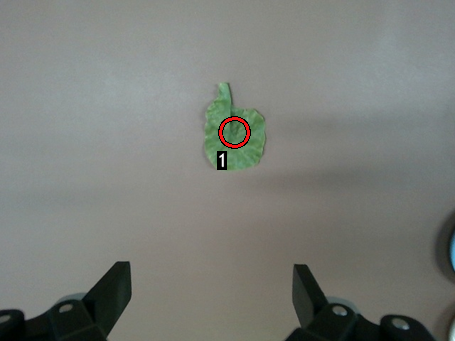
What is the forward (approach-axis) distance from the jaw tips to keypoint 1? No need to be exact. about 314 mm
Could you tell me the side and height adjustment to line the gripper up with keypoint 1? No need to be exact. 17 mm right, 105 mm up
